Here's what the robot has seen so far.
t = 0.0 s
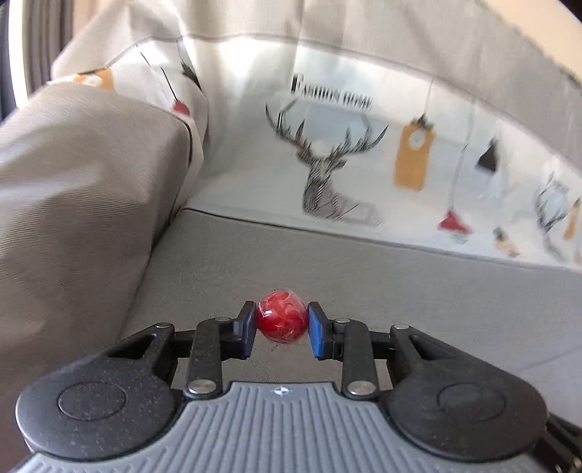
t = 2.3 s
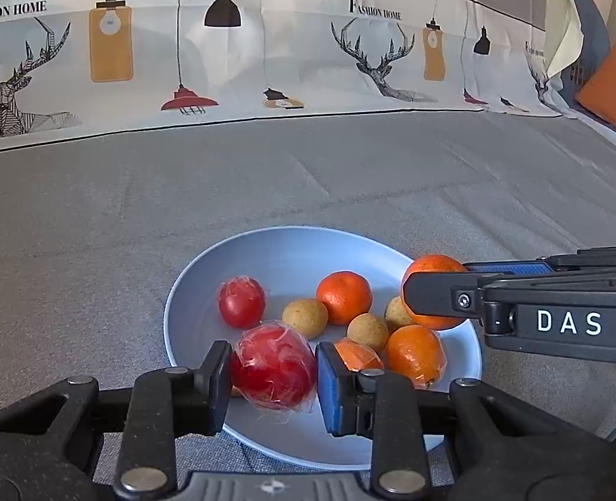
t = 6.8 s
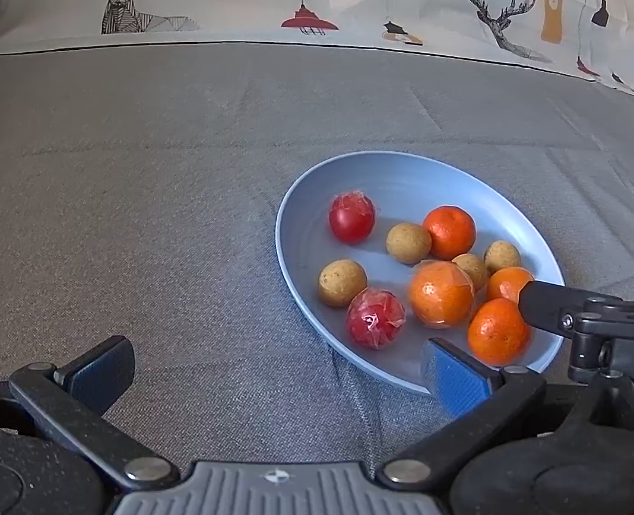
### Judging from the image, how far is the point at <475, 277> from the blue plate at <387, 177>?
0.109 meters

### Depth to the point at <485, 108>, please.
0.480 meters

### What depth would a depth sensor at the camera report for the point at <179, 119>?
0.354 meters

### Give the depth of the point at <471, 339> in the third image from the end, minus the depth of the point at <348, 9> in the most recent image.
-0.316 meters

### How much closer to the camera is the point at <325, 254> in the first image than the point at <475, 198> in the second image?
0.170 meters

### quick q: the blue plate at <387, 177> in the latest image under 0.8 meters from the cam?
yes

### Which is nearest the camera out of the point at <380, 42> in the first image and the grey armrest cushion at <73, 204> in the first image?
the grey armrest cushion at <73, 204> in the first image

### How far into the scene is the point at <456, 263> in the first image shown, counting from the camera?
0.353 meters

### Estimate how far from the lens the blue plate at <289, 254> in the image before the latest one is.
0.333 meters

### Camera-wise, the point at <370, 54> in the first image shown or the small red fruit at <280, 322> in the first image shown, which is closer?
the small red fruit at <280, 322> in the first image shown

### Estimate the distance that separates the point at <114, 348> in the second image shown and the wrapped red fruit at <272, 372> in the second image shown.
0.157 meters

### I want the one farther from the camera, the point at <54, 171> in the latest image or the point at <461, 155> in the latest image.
the point at <461, 155> in the latest image

